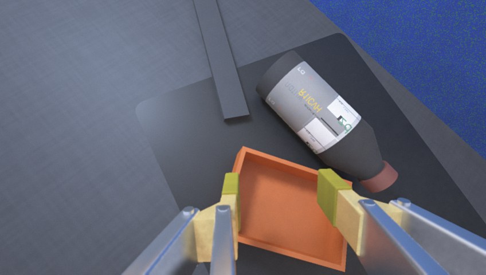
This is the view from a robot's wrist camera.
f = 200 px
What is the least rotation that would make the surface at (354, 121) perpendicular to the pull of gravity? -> 6 degrees
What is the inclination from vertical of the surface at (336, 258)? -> 0 degrees
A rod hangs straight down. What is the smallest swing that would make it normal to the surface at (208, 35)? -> 0 degrees
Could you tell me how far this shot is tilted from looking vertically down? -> 21 degrees
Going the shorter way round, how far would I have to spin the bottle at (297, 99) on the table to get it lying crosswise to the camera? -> 47 degrees
